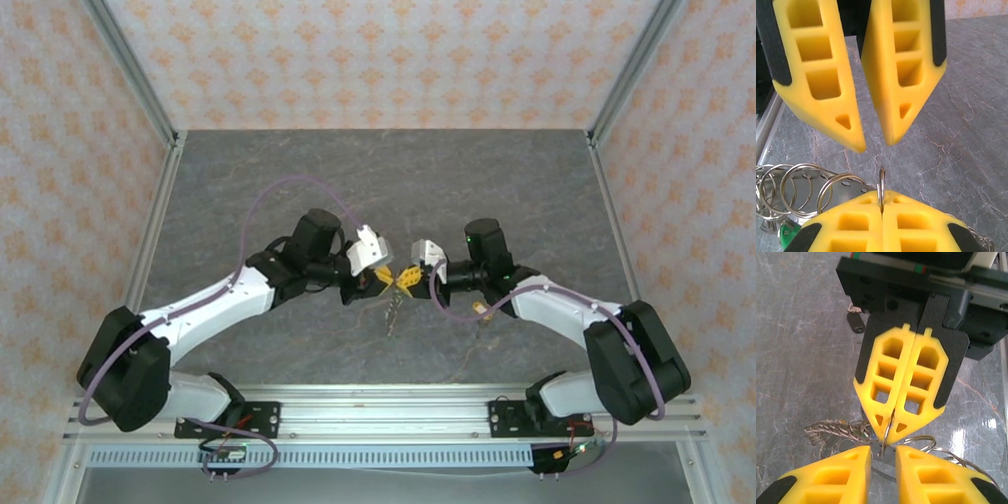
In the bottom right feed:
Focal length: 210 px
**How far back from the lens is the dark key @ column 855, row 321? Answer in cm.**
34.6 centimeters.

**How much is the distance from the dark key @ column 855, row 321 to the point at column 803, row 493? Answer in cm.**
31.6 centimeters.

**What's the camera's distance to the point at column 919, row 392? Answer in cm.**
10.5 centimeters.

**How far does the camera sit from the point at column 803, row 493? Answer in cm.**
5.8 centimeters.

**Which sits closer to the camera, the point at column 851, row 477 or the point at column 919, row 408, in this frame?**
The point at column 851, row 477.

**If you measured straight from the point at column 868, row 456 to the point at column 942, row 348 with a ruler, what would you get? Answer in cm.**
6.1 centimeters.

**The point at column 942, row 348 — depth? Answer in cm.**
10.1 centimeters.

